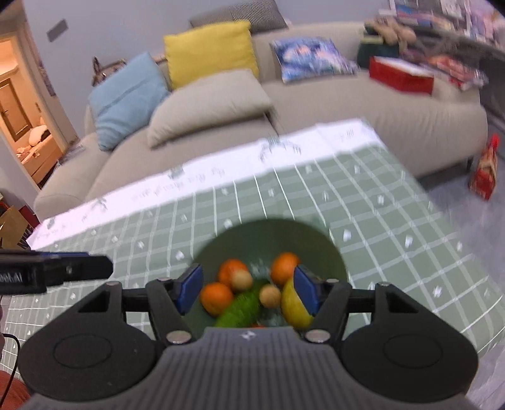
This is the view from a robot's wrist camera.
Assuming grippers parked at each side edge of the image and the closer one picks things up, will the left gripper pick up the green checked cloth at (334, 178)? no
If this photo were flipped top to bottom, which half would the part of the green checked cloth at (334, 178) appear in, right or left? right
